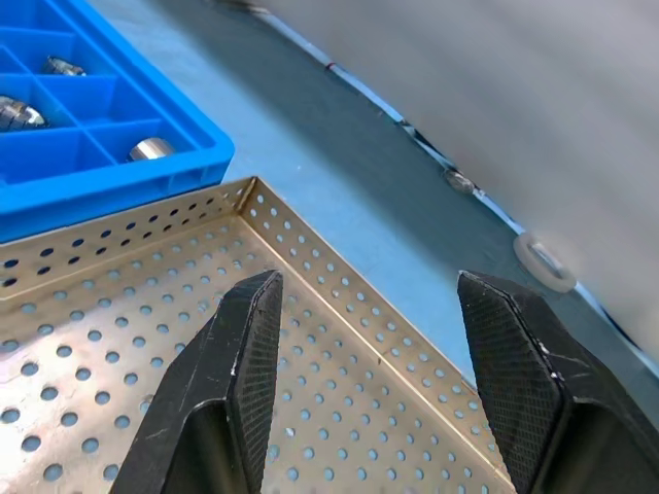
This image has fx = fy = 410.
Q1. How much distance separates the camera from point (233, 251), in mm?
A1. 278

Q2. From where this photo was taken, how far away is point (198, 346), in mm?
A2. 70

Q3. Find the distance between point (527, 359) and point (267, 287). Report lengths in mm.
A3. 52

Q4. Which of point (527, 359) and point (296, 213) is at the greater distance from the camera?
A4. point (296, 213)

Q5. Along the viewing direction, how far away is point (613, 240), in mm?
A5. 465

